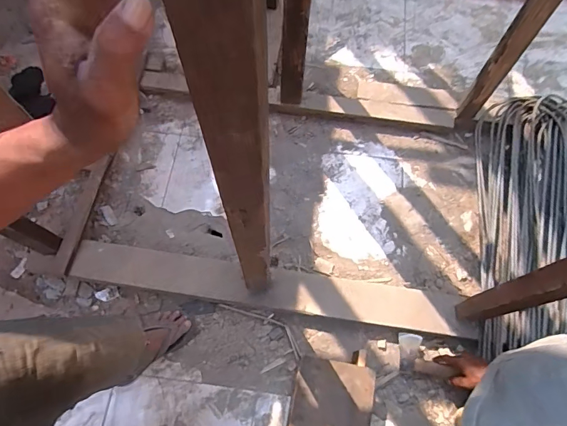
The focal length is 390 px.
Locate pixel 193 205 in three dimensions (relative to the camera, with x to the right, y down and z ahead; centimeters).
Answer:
(-30.1, -2.6, 131.2)

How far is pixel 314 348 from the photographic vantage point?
3.740 feet

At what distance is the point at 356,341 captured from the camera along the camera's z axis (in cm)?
115.0

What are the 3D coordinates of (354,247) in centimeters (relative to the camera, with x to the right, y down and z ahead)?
(22.6, 11.1, 124.5)

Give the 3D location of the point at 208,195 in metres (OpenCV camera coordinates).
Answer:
(-0.254, -0.058, 1.328)

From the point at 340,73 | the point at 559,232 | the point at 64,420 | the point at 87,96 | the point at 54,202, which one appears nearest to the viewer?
the point at 87,96

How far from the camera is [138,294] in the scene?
46.94 inches

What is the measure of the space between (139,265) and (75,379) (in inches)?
23.86

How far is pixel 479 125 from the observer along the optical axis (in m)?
1.331

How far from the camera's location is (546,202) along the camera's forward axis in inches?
46.92

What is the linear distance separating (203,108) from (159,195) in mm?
1015

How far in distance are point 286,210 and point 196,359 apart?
1.730 ft

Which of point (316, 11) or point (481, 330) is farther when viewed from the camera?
point (316, 11)

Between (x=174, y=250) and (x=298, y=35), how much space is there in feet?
2.447

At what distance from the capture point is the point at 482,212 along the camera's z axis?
1247 mm

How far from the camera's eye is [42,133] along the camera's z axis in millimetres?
279

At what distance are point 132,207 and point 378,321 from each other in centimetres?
86.5

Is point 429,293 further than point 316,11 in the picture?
No

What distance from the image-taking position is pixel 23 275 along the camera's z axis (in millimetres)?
1213

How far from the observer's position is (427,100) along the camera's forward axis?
1.375 meters

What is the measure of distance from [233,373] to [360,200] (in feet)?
2.187

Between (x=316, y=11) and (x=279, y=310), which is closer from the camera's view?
(x=279, y=310)

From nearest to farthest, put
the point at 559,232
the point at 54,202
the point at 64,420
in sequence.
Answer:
the point at 64,420, the point at 559,232, the point at 54,202
